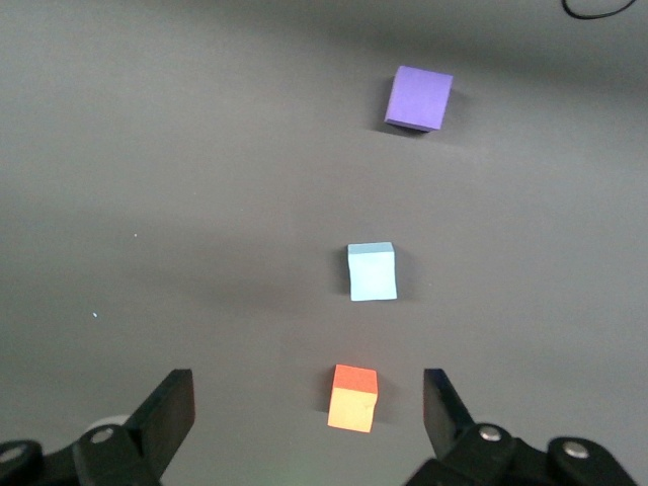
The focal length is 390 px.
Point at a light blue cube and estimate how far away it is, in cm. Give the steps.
Pixel: (372, 263)
Endpoints: (350, 272), (394, 270)
Span in the image = √((394 − 350)² + (272 − 270)²) = 44 px
Physical span ≈ 5.6 cm
Depth = focal length × physical span ÷ span in the image = 390 × 5.6 ÷ 44 = 49.6 cm
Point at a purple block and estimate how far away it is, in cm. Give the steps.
Pixel: (419, 96)
Endpoints: (412, 127), (425, 71)
Span in the image = √((425 − 412)² + (127 − 71)²) = 57 px
Physical span ≈ 6.3 cm
Depth = focal length × physical span ÷ span in the image = 390 × 6.3 ÷ 57 = 43.1 cm
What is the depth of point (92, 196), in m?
0.566
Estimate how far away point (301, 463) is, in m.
0.638
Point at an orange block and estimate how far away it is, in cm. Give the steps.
Pixel: (354, 397)
Endpoints: (349, 430), (358, 368)
Span in the image = √((358 − 349)² + (430 − 368)²) = 63 px
Physical span ≈ 8.6 cm
Depth = focal length × physical span ÷ span in the image = 390 × 8.6 ÷ 63 = 53.2 cm
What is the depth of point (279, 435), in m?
0.629
